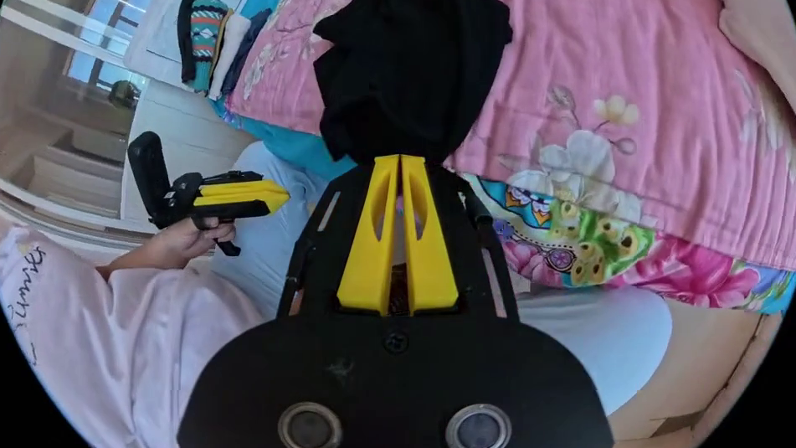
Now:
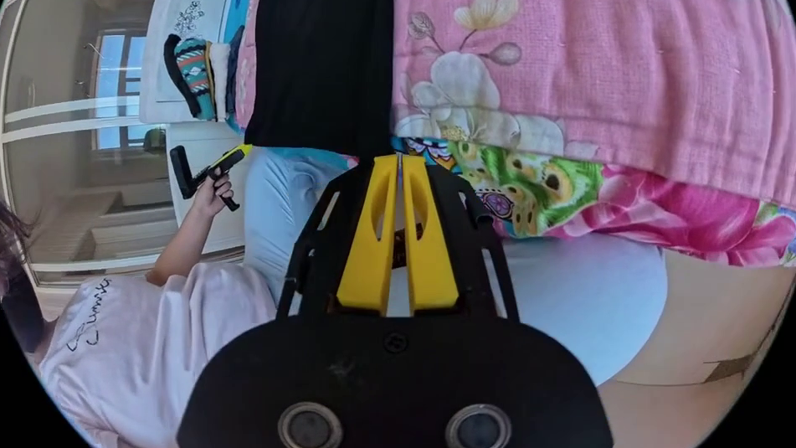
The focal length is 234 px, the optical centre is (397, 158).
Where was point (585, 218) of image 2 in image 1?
[637, 269]
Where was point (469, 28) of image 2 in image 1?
[603, 118]
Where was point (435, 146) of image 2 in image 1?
[540, 201]
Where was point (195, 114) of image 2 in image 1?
[186, 79]
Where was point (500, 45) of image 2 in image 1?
[623, 138]
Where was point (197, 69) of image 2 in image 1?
[210, 32]
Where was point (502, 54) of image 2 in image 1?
[624, 145]
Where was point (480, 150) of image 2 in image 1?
[581, 211]
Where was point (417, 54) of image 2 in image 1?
[554, 120]
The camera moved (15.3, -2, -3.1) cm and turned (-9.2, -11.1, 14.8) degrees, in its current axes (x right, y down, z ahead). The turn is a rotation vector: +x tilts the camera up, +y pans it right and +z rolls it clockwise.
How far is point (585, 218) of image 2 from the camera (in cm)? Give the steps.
Match in image 1: (637, 269)
Lens distortion: too large to triangulate
Depth ≈ 13.5 cm
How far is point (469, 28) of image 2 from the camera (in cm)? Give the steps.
Match in image 1: (603, 118)
Lens distortion: too large to triangulate
Depth ≈ 14.9 cm
